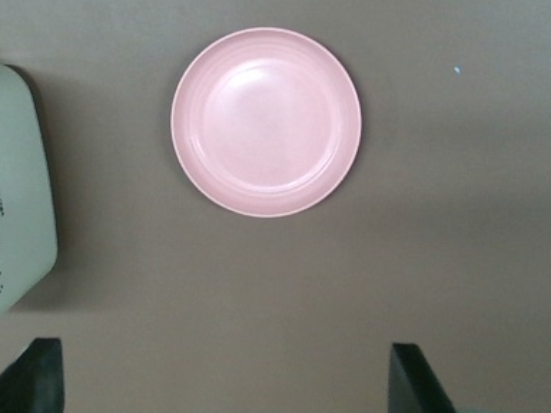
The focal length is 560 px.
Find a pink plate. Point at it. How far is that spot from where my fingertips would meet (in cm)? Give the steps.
Where the fingertips would meet: pixel (227, 374), depth ≈ 16.4 cm
Pink plate: pixel (265, 108), depth ≈ 59.4 cm
Forward = object depth − fingertip depth = 59.4 − 16.4 = 43.0 cm
Right of the fingertips ≈ 1.4 cm
Down from the fingertips ≈ -12.2 cm
Distance = √(forward² + right² + down²) = √(43.0² + 1.4² + (-12.2)²) = 44.7 cm
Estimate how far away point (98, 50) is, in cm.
59.4
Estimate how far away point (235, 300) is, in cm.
64.1
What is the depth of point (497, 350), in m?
0.633
